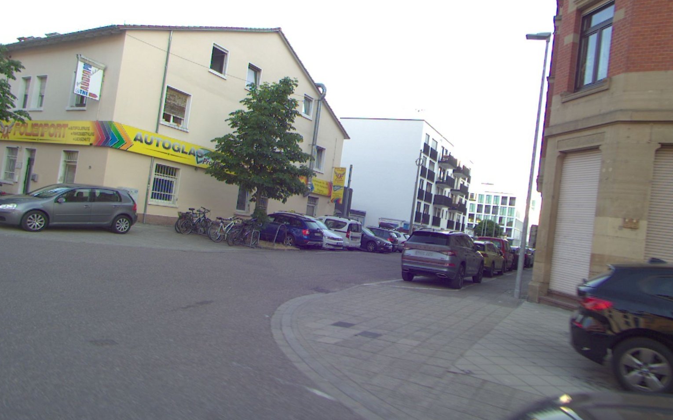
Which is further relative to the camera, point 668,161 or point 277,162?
point 277,162

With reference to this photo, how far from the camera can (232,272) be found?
10.9m

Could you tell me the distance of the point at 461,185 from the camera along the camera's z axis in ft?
224

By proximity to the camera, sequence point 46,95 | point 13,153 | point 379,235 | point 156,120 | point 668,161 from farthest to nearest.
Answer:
point 379,235
point 13,153
point 46,95
point 156,120
point 668,161

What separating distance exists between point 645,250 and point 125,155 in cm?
1879

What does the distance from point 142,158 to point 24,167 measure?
721cm

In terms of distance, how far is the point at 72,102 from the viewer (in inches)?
808

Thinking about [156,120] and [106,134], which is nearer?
[106,134]

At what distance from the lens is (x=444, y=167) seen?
63949 millimetres

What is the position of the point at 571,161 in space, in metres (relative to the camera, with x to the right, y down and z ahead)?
(5.99, -1.18, 10.79)

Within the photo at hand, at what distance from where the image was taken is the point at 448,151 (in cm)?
6550

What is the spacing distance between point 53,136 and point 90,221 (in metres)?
8.67

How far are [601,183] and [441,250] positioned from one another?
171 inches

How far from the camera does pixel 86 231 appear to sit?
15.2m

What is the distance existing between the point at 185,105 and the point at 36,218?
9962 millimetres

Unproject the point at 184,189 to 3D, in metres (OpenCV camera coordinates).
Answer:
(-7.44, -0.98, 21.71)

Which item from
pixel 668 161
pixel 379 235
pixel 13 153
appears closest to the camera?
pixel 668 161

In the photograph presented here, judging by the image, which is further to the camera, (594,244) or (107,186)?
(107,186)

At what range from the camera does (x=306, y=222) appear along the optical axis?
2155 centimetres

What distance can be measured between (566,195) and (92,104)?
62.0 feet

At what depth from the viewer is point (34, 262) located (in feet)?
28.0

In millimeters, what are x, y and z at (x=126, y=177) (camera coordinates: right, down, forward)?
(-9023, -1328, 19142)

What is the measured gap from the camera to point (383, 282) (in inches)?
521
